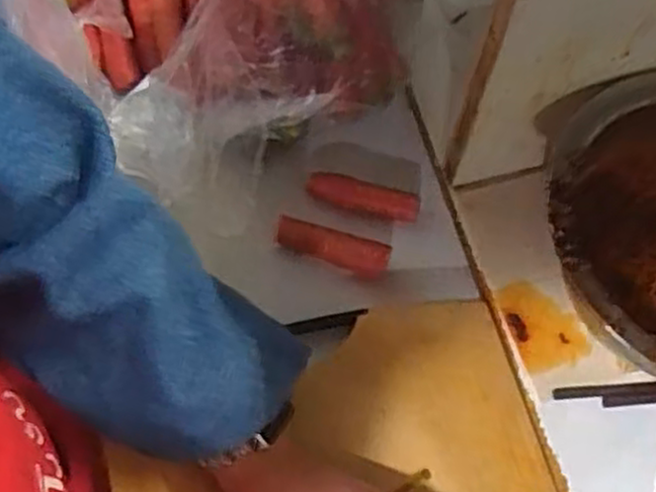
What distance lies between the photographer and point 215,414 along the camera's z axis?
1.389ft

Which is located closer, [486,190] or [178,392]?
[178,392]

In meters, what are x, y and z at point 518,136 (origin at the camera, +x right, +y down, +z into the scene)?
(0.135, -0.077, 0.545)

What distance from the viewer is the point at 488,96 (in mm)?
483

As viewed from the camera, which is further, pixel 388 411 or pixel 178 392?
pixel 388 411

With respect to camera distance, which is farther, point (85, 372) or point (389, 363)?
point (389, 363)

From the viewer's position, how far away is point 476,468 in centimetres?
50.4

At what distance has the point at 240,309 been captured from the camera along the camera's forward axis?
46.5cm

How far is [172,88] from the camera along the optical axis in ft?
1.785

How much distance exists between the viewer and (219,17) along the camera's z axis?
0.539 meters

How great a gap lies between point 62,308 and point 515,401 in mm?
300

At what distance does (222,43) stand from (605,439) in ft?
1.227

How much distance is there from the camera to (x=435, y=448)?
0.508 meters

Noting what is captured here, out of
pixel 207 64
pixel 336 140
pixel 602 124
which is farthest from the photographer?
pixel 336 140

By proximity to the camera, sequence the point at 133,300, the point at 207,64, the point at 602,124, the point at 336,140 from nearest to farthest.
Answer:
the point at 133,300, the point at 602,124, the point at 207,64, the point at 336,140

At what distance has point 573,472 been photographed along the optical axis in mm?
507

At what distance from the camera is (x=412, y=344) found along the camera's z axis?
1.762ft

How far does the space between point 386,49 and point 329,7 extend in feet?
0.185

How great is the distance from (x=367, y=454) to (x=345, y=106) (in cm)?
24.7

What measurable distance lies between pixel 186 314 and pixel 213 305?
23mm

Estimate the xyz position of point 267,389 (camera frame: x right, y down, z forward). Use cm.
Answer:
(-3.4, 8.2, 43.8)

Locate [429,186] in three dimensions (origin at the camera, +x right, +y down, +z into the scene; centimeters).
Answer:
(7.9, -4.6, 59.8)

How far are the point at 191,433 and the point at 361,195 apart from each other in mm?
238
